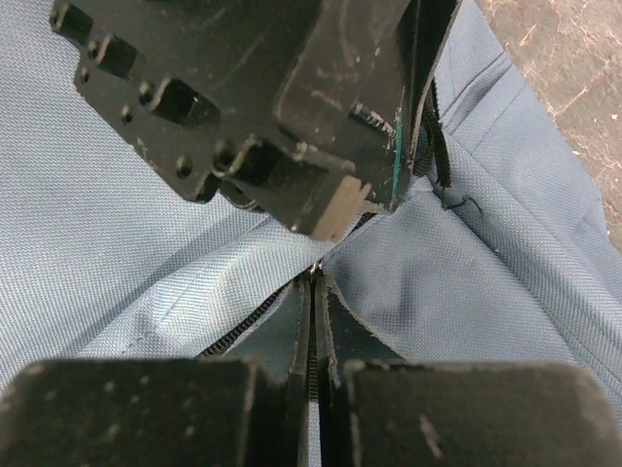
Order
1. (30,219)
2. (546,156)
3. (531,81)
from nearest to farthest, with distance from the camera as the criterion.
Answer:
(30,219) → (546,156) → (531,81)

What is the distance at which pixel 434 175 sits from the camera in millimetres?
145

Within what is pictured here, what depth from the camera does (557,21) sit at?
20.7cm

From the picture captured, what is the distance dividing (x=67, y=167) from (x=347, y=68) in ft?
0.408

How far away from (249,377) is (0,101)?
137mm

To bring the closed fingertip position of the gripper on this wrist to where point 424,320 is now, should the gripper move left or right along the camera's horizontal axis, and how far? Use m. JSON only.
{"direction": "right", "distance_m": 0.040}

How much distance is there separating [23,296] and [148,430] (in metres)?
0.142

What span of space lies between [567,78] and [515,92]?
73mm

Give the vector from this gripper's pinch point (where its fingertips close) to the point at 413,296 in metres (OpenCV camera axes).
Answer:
(0.036, 0.006, 0.003)

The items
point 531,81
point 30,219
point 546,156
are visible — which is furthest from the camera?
point 531,81

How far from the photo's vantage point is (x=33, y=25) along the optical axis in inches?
4.94

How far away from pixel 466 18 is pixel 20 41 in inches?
5.89

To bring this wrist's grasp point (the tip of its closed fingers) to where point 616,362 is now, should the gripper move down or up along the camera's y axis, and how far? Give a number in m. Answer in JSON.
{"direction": "down", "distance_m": 0.029}

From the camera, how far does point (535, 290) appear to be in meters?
0.149

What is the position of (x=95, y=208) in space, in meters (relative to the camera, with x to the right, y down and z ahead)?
(-0.074, -0.009, 0.146)

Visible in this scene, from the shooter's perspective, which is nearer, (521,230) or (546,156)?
(521,230)

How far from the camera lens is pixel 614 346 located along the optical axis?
0.476ft

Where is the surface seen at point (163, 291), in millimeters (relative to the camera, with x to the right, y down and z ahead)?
(-51, 20, 146)

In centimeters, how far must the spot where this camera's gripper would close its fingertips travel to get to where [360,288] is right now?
1.9

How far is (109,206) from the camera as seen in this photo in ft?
0.483

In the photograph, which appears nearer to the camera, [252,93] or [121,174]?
[252,93]

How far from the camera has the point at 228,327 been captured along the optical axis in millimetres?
144

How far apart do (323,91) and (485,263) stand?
122 mm

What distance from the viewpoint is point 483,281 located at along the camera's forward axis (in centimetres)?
14.9

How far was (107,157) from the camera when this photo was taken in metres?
0.144

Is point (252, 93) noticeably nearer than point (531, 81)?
Yes

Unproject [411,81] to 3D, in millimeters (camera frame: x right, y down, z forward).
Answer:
(25, -38, 104)
